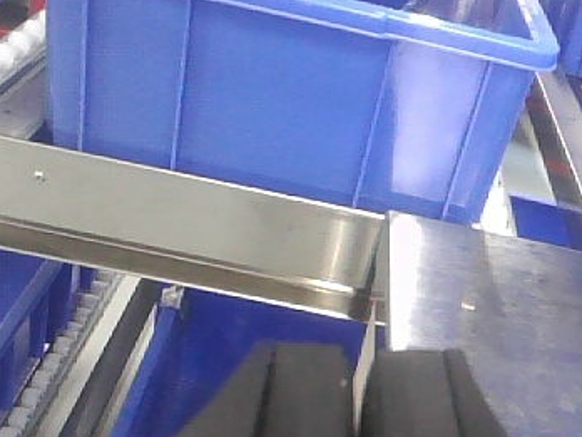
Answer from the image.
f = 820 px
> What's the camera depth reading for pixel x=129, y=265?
65.2 centimeters
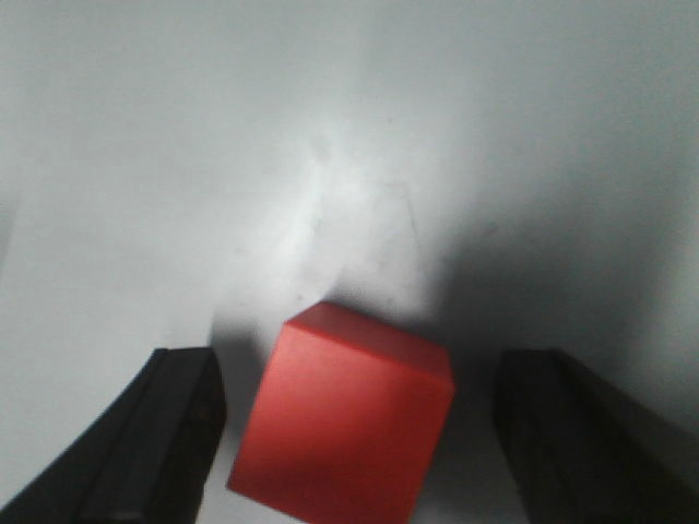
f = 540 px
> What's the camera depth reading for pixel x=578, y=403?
9.6 centimeters
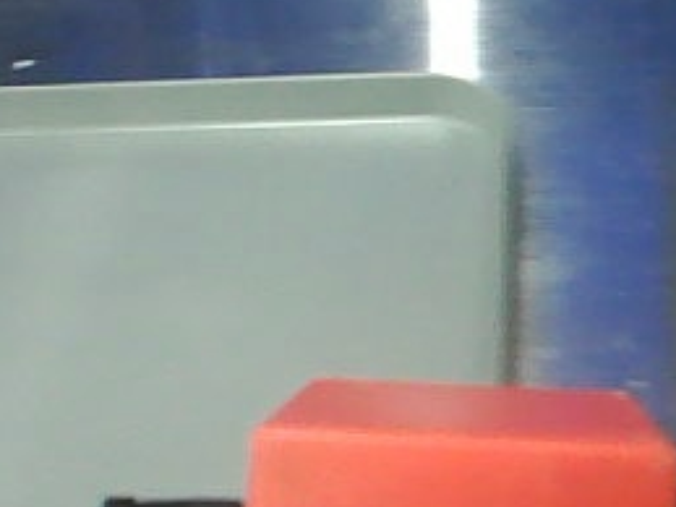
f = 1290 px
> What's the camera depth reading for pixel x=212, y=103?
49.4 centimeters
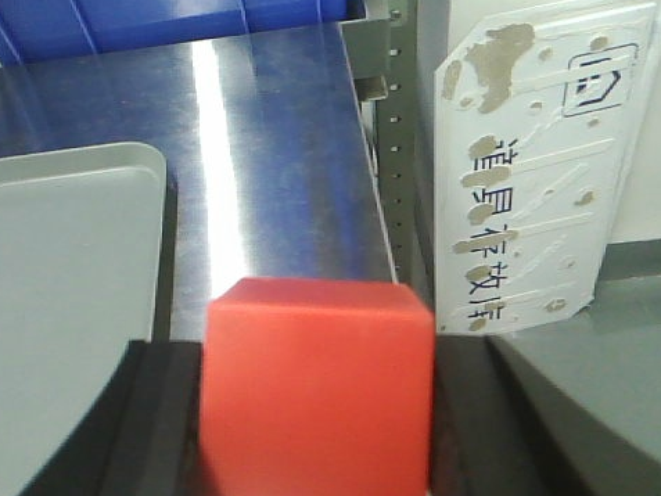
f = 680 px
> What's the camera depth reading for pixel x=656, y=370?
119.6 centimeters
